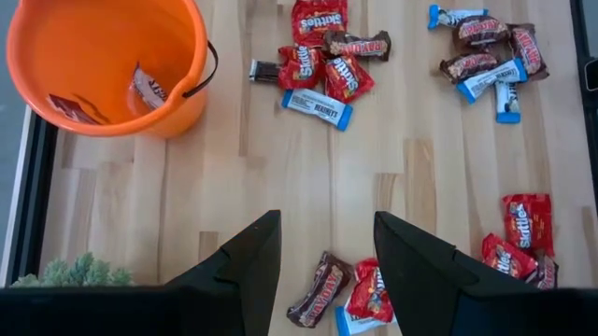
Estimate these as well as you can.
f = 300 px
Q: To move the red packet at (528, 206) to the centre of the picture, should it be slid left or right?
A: Left
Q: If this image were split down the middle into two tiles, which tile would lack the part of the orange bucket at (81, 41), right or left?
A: Right
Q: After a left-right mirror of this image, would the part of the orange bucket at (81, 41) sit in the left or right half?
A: Right
